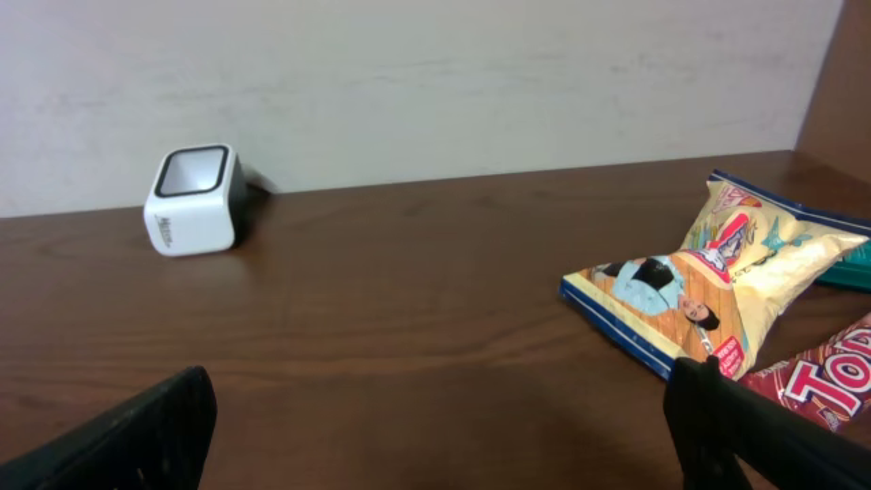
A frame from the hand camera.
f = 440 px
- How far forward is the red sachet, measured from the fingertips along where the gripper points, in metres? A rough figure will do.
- 0.14 m
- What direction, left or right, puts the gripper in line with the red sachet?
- right
